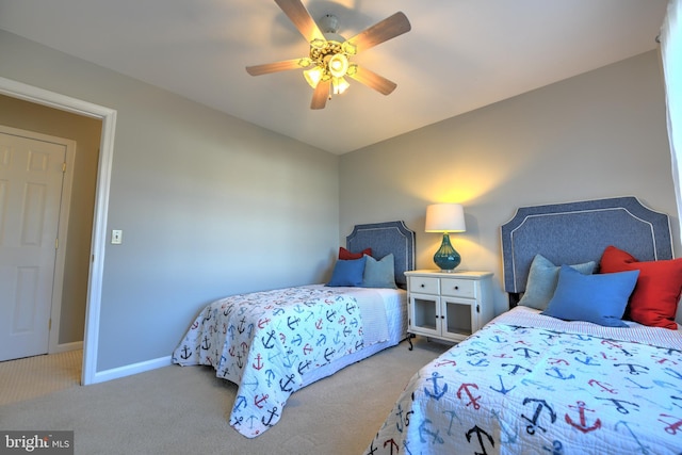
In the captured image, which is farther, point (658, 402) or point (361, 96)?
point (361, 96)

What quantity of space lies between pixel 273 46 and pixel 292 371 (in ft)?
7.55

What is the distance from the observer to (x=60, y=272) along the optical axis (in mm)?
2881

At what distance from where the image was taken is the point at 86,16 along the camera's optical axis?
180 centimetres

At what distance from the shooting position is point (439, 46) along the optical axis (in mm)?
2039

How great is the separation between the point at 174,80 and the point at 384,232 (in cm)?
269

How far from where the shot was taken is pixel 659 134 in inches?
80.3

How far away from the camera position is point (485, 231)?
2.85m

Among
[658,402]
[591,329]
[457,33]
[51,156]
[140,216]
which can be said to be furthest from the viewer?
[51,156]

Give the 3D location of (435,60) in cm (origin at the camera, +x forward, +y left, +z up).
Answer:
(219, -73, 130)

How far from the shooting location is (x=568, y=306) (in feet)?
5.95

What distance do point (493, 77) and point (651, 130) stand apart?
1181mm

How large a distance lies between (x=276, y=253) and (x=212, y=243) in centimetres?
76

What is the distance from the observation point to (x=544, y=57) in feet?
7.09

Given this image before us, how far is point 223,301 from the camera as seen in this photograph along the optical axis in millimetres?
2541

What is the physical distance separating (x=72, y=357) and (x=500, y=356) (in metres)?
3.65

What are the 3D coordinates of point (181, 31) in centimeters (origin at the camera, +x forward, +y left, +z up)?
(191, 108, 133)

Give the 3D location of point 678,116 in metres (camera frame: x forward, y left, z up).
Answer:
(1.44, -1.73, 0.57)

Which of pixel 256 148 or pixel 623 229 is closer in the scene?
pixel 623 229

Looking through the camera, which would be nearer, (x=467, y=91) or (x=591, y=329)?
(x=591, y=329)

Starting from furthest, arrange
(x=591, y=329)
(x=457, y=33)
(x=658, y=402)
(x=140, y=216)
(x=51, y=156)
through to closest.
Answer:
(x=51, y=156) > (x=140, y=216) > (x=457, y=33) > (x=591, y=329) > (x=658, y=402)

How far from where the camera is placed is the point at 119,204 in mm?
2316

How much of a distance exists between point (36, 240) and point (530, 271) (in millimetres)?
4644
